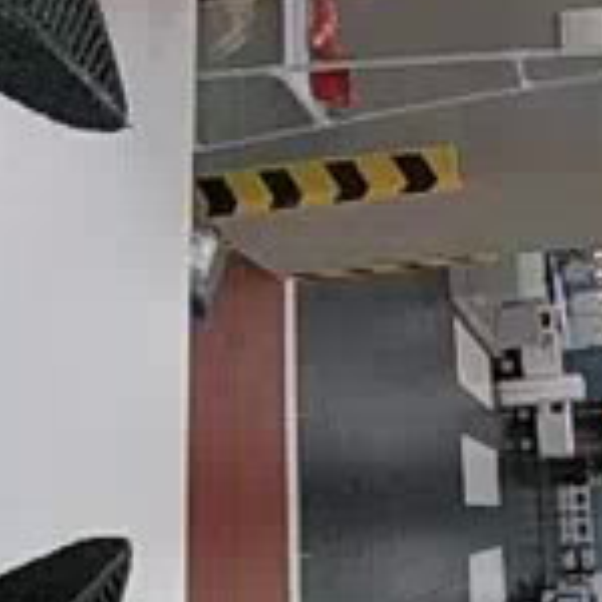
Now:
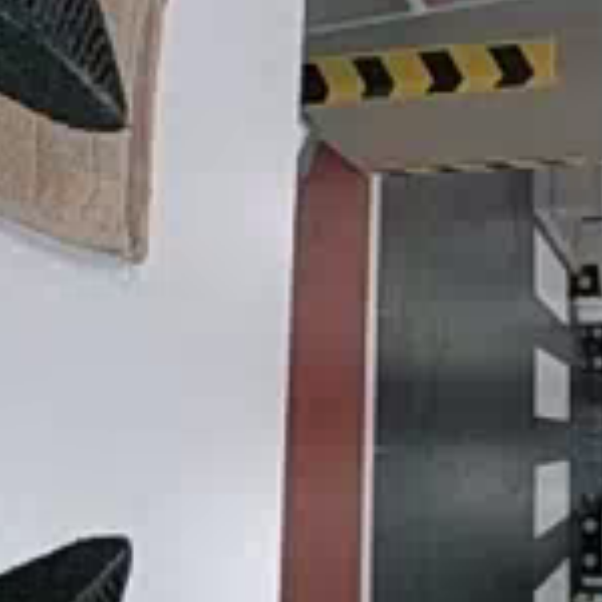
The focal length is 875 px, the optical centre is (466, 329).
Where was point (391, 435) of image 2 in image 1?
[316, 536]
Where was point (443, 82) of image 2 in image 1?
[350, 191]
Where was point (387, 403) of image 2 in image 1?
[311, 506]
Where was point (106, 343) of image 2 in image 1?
out of view
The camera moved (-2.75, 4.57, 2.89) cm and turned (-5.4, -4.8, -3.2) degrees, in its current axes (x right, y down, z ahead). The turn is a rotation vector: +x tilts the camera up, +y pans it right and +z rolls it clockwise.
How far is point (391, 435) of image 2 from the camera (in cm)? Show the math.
Match in image 1: (316, 536)
Lens distortion: small
Without the rotation = (316, 536) rotated by (5.4, 4.8, 3.2) degrees = (384, 442)
Parallax in x = 384 - 391 = -7 px, too small to triangulate
Depth ~ 346.1 cm
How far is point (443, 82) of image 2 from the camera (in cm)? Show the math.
Match in image 1: (350, 191)
Lens distortion: small
Without the rotation = (350, 191) rotated by (5.4, 4.8, 3.2) degrees = (433, 102)
Parallax in y = 102 - 82 = 20 px
Pixels from centre = 102 - 329 = -227 px
Depth = (focal length * move down - pixels from centre * move ahead) / parallax = (875 * 4.57 - (-227) * 2.89) / 20 = (3998.75 - (-656.03)) / 20 = 4654.78 / 20 = 232.7 cm
